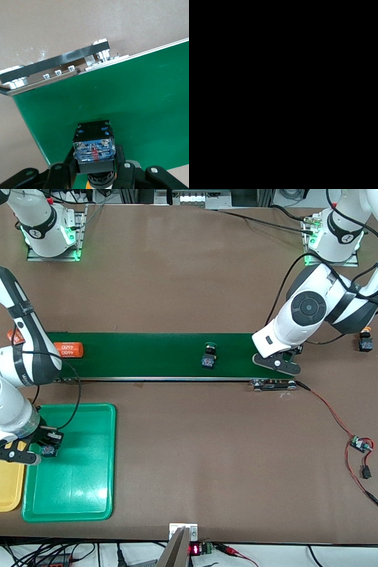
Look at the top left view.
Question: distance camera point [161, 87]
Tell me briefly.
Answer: 16 centimetres or so.

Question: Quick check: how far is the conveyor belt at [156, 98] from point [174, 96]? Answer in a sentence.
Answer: That's roughly 2 centimetres.

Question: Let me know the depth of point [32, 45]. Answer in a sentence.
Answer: I'd say 22 centimetres.

